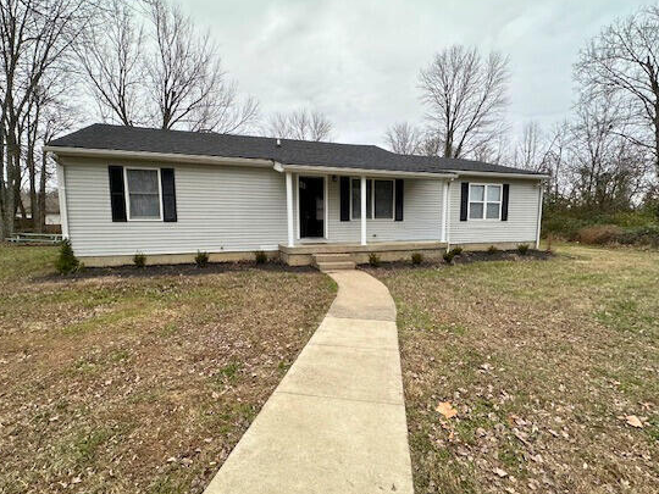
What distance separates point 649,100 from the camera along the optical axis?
726 inches

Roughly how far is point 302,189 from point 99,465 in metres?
9.20

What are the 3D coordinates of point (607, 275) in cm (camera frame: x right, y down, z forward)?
(708, 73, 868)

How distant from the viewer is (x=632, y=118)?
19.1 m

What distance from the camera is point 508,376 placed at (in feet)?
11.2

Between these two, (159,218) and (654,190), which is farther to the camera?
(654,190)

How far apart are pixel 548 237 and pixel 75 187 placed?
799 inches

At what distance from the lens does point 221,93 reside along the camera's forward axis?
20.0 meters

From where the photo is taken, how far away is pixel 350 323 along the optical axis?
478 cm

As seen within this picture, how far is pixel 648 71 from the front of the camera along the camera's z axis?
18259 millimetres

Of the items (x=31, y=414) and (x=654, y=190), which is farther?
(x=654, y=190)

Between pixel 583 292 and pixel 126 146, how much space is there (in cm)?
1098

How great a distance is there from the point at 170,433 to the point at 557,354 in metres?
4.24

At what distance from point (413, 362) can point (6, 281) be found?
8861 mm

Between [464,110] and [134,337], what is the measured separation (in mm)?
27334

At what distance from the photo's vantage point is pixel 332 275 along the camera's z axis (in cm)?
819

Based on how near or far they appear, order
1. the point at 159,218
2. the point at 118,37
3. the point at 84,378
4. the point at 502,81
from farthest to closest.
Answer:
1. the point at 502,81
2. the point at 118,37
3. the point at 159,218
4. the point at 84,378

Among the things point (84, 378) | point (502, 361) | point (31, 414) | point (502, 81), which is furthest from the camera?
point (502, 81)

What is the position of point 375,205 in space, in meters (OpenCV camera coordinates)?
(1.49, -1.36, 11.01)

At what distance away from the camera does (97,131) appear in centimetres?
940

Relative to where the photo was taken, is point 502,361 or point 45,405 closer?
point 45,405

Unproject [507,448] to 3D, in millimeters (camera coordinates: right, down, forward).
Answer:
(1269, 1447, 2362)

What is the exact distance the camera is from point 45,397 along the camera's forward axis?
2.78m
